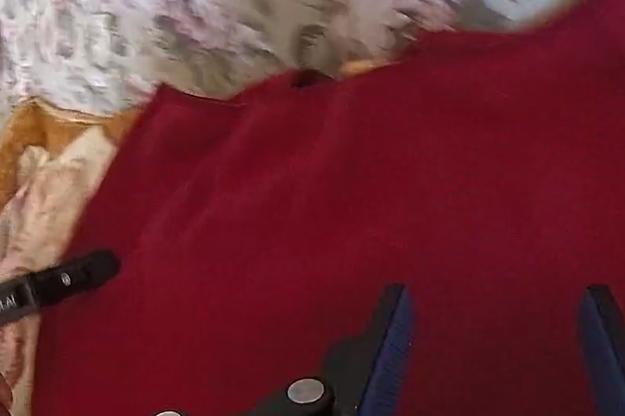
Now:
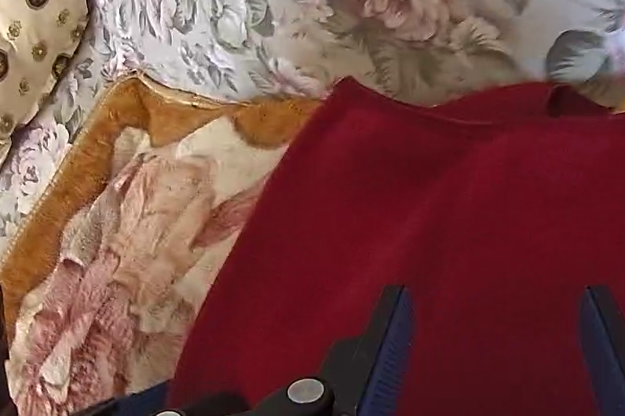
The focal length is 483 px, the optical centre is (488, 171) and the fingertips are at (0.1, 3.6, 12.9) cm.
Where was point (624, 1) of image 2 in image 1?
out of view
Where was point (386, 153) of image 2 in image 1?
[185, 134]
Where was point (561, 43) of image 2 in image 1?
[300, 37]
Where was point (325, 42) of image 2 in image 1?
[159, 57]
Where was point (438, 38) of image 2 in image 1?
[224, 44]
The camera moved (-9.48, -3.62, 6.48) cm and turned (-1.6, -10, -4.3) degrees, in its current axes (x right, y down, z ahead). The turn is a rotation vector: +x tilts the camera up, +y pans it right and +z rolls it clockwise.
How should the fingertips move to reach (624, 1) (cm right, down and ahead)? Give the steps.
In image 1: out of view, so can't triangulate
Estimated depth ≈ 19.1 cm
Right of the camera ≈ 5.8 cm
Down from the camera ≈ -7.3 cm
From the fingertips = (right, down, depth) − fingertips = (5.8, -7.3, 19.1) − (0.1, 3.6, 12.9) = (5.7, -10.9, 6.2) cm
Is that point where the fingertips would close? no
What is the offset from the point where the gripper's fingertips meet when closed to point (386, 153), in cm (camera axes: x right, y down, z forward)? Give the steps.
In image 1: (185, 134)
Lens distortion: too large to triangulate
Estimated depth ≈ 23.1 cm
Right of the camera = (x − centre x) × depth ÷ focal length = (386 − 488) × 23.1 ÷ 483 = -4.9 cm
Down from the camera = (y − centre y) × depth ÷ focal length = (153 − 171) × 23.1 ÷ 483 = -0.9 cm
From the fingertips = (right, down, depth) − fingertips = (-4.9, -0.9, 23.1) − (0.1, 3.6, 12.9) = (-5.0, -4.5, 10.2) cm
Is that point where the fingertips would close? no
